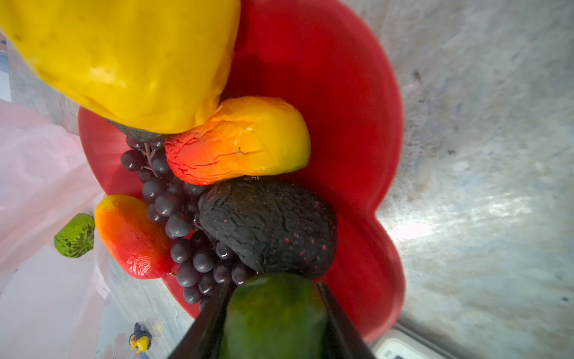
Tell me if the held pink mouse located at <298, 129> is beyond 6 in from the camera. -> I can't tell, because I don't see any held pink mouse.
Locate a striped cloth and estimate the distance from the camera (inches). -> There isn't a striped cloth in this view.
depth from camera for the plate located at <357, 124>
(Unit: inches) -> 3.1 in
